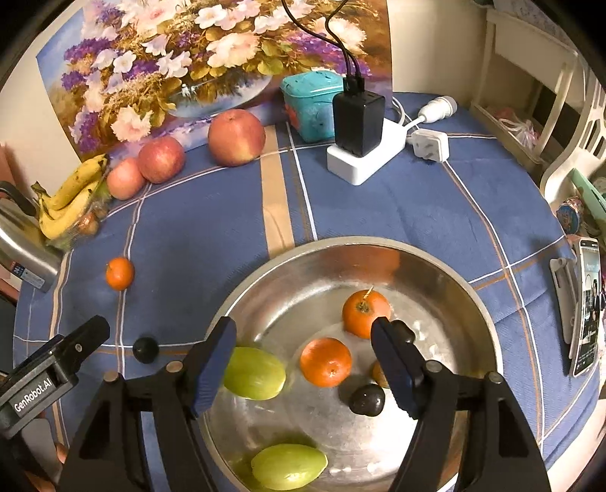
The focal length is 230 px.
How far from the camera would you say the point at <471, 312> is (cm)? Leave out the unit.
14.2
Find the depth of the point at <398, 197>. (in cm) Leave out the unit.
22.8
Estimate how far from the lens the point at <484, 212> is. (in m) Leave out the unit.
0.206
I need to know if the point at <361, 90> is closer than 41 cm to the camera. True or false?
True.
